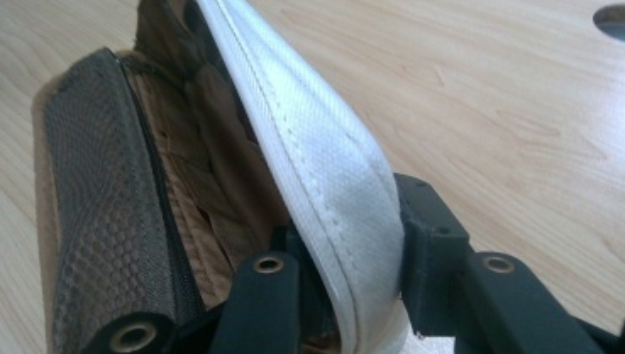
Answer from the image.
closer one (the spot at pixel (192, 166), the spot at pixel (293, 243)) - The spot at pixel (293, 243).
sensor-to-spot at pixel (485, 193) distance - 0.184 m.
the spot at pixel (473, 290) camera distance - 0.065 m.
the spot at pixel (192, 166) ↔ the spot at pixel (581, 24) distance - 0.281 m.
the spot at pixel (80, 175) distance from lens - 0.158 m.
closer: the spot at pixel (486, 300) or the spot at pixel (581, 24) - The spot at pixel (486, 300).
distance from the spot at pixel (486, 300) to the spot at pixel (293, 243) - 0.038 m.
